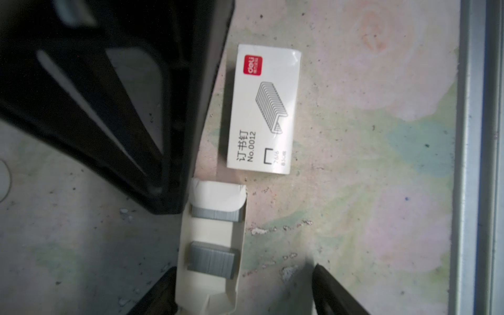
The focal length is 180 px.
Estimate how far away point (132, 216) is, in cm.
9.8
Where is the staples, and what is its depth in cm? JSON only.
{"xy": [211, 260], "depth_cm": 8.2}
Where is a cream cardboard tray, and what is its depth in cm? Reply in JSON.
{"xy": [207, 289], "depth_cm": 8.4}
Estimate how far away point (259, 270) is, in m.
0.097
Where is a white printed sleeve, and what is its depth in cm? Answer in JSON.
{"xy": [263, 109], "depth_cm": 8.1}
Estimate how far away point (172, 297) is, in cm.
8.1
